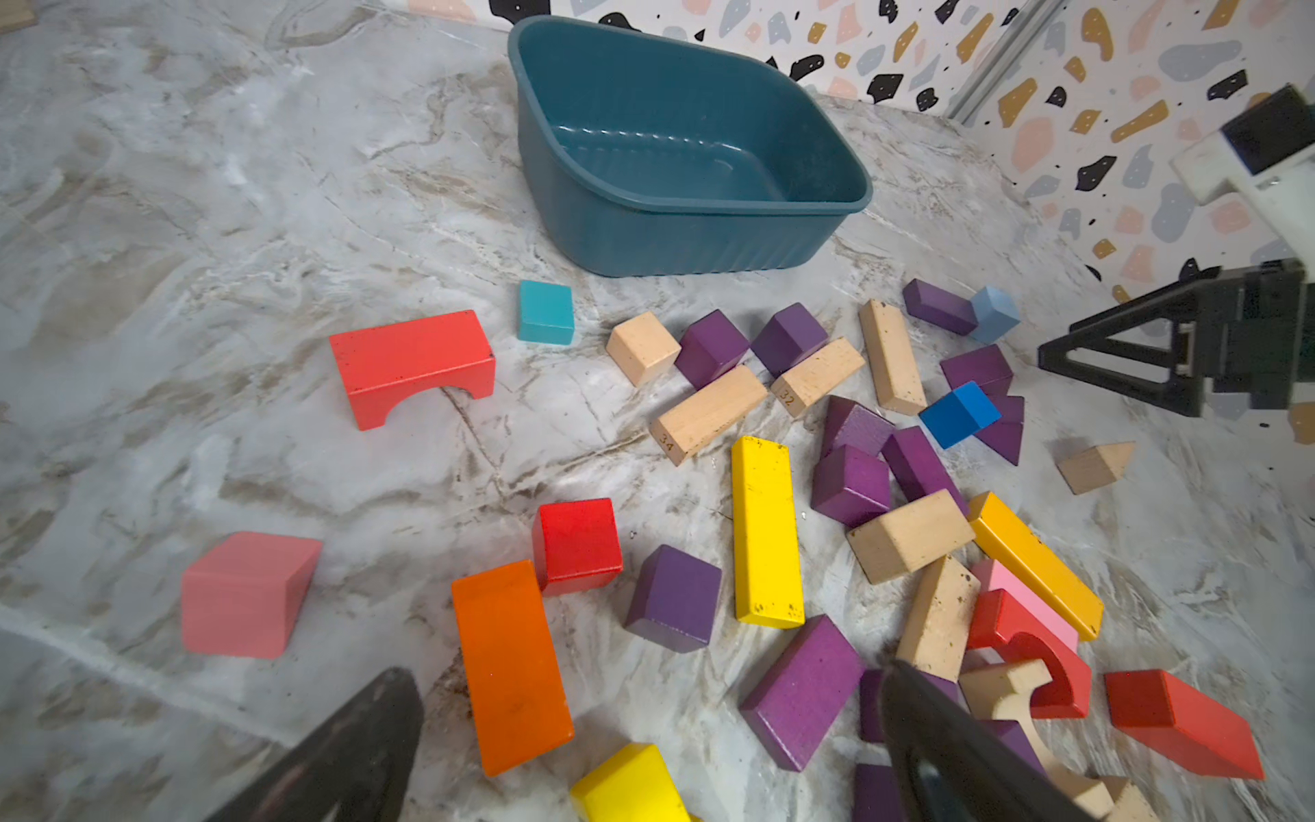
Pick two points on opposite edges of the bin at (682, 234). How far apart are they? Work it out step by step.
Physical span: about 16.5 cm
Edge pixels: (686, 42), (697, 273)
Span in pixels = sqrt((697 - 686)^2 + (273 - 42)^2) = 231 px
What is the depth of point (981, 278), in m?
0.461
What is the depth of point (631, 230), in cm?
25.5
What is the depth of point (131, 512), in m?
0.160
